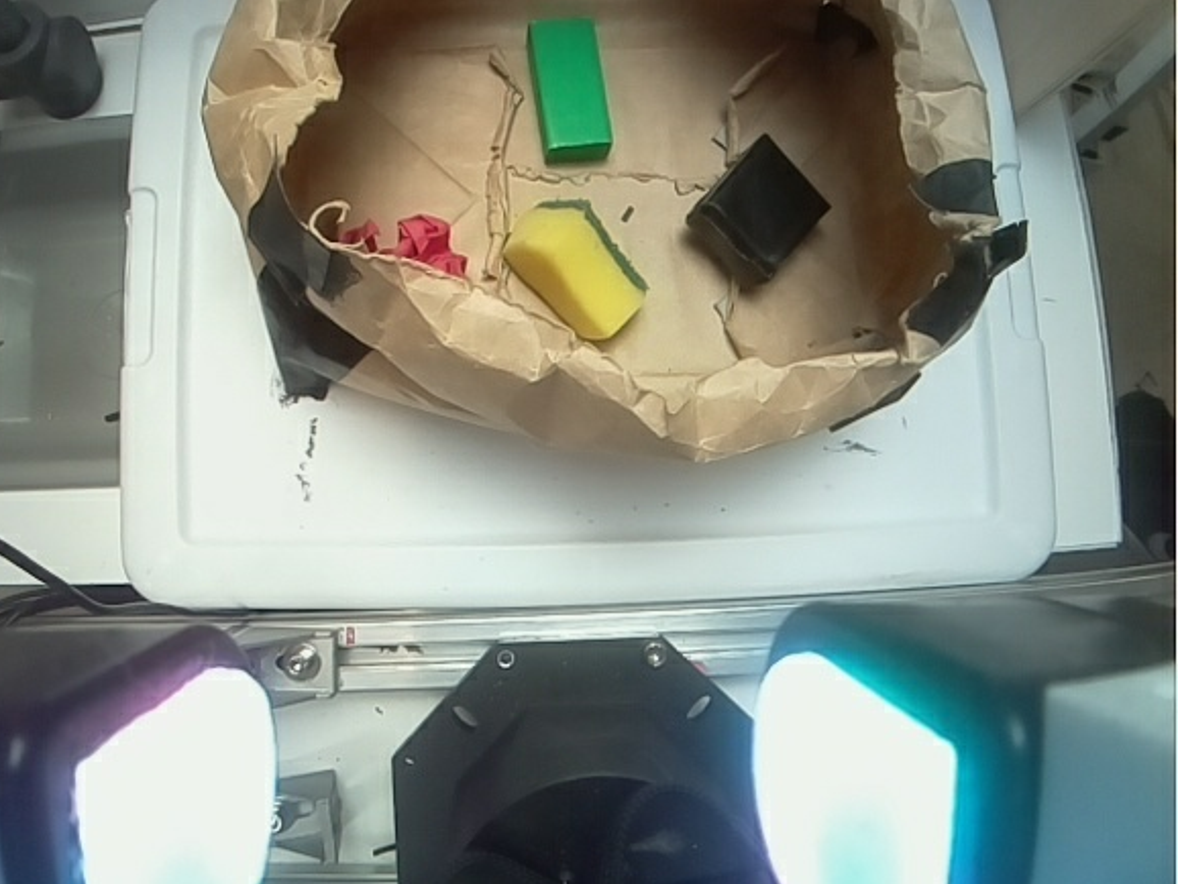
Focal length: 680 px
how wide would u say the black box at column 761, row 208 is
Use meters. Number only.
0.050

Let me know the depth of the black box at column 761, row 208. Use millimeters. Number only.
270

